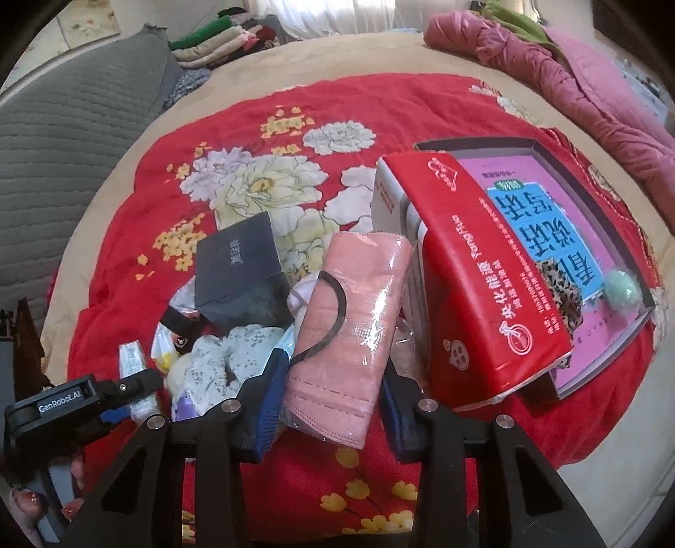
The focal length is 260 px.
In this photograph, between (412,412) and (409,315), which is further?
(409,315)

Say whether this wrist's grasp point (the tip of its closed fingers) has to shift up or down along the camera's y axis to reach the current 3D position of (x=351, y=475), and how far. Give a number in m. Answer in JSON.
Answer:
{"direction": "down", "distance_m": 0.093}

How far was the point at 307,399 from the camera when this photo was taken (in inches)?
3.87

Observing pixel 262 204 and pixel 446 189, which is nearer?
pixel 446 189

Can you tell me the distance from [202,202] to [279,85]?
0.487 meters

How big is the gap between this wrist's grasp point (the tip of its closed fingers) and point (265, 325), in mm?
101

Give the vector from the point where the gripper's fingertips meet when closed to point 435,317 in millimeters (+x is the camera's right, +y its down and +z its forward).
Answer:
(58, -20, 13)

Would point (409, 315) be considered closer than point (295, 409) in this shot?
No

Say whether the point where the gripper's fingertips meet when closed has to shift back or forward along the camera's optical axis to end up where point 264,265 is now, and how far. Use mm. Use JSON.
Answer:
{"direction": "forward", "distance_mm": 54}

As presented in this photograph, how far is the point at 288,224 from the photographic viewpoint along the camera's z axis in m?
0.273

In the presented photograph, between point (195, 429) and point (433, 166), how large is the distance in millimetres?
208

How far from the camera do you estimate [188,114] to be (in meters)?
0.608

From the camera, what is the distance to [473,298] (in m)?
0.117

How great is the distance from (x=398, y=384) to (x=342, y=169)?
0.940 ft

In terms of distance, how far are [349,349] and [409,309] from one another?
9.4 cm

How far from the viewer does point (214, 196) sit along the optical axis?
34.3 centimetres

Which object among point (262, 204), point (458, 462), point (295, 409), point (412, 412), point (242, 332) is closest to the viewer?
point (458, 462)

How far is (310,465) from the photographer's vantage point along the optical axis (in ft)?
0.503

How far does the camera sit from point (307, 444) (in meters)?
0.162

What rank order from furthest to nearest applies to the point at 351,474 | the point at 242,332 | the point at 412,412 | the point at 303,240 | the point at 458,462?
the point at 303,240
the point at 242,332
the point at 351,474
the point at 412,412
the point at 458,462

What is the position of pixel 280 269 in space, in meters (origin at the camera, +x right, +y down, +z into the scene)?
(-0.036, -0.013, 0.179)

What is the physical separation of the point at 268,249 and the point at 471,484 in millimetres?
229

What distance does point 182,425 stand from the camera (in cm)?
6.7

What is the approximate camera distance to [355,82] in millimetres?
448

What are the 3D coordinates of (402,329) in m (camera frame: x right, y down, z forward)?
(0.045, 0.026, 0.161)

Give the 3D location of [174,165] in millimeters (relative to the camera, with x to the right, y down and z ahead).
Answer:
(-314, -246, 408)

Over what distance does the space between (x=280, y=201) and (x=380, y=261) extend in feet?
0.712
